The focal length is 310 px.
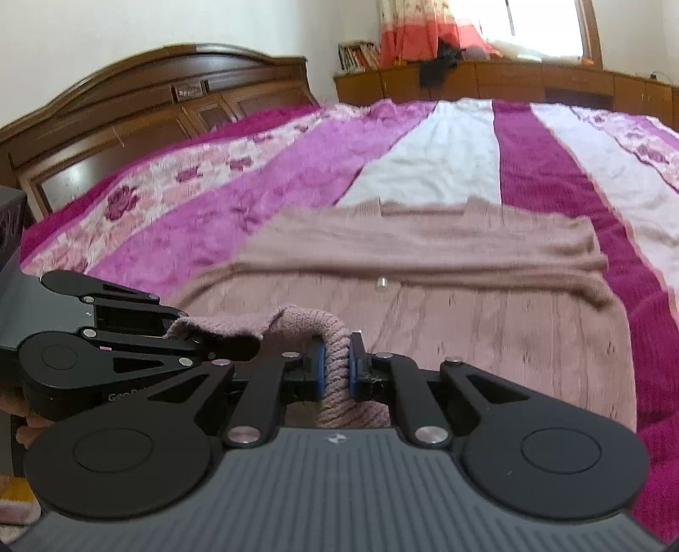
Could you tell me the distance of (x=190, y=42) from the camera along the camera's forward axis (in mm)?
1178

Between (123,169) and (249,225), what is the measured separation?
55.8cm

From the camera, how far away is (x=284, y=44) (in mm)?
1815

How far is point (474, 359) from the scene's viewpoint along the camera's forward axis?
8.49 inches

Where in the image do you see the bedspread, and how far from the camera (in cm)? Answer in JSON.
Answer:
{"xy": [296, 169], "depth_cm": 74.4}

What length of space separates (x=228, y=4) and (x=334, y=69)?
1.265 m

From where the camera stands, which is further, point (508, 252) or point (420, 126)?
point (420, 126)

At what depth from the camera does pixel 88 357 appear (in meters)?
0.098

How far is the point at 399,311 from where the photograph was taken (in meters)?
0.274

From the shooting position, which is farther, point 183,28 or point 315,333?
point 183,28

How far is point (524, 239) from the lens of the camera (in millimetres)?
324

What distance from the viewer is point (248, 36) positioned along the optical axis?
4.957ft

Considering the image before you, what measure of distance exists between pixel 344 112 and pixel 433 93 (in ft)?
3.723

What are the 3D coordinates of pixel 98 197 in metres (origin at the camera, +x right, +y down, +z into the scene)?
(-0.661, -0.185, 0.671)

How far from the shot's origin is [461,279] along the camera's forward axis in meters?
0.278

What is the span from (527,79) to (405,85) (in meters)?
0.975

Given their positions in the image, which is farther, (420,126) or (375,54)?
(375,54)

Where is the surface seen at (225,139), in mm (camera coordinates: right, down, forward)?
(-413, -456, 1036)
